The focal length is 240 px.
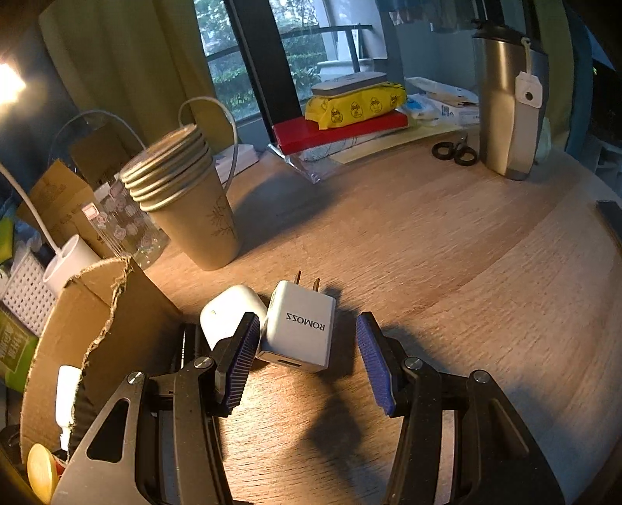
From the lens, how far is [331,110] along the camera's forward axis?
25.1 centimetres

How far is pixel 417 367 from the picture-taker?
7.2 cm

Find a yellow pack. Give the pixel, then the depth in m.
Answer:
(341, 121), 0.264 m

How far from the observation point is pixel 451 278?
13.9 centimetres

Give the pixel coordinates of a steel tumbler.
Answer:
(505, 105)

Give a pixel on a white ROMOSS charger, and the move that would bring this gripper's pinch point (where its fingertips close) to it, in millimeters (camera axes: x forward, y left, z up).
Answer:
(299, 330), offset (-14, 5, -2)

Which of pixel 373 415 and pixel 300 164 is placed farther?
pixel 300 164

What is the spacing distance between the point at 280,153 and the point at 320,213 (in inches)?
6.14

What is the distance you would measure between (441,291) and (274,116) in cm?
43.4

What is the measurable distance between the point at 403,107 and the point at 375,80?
7.5cm

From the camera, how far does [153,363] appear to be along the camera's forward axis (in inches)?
4.83

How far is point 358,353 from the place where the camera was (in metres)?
0.124

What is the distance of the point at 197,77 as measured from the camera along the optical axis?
0.244 metres

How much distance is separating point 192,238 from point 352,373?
0.484ft

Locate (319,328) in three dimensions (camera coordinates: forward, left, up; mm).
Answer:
(120, -6, -39)

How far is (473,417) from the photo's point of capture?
1.84 inches

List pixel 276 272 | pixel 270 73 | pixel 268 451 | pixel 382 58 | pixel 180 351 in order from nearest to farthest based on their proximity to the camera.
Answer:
pixel 268 451 < pixel 180 351 < pixel 276 272 < pixel 270 73 < pixel 382 58

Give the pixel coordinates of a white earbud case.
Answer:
(229, 311)

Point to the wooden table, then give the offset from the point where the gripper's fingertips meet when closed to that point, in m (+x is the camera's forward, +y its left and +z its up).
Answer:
(446, 252), offset (0.024, -0.100, 0.037)

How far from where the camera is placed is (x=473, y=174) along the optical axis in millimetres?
203

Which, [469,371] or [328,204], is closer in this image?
[469,371]

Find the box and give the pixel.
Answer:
(97, 330)

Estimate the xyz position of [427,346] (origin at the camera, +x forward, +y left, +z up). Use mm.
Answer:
(115, -67, -52)
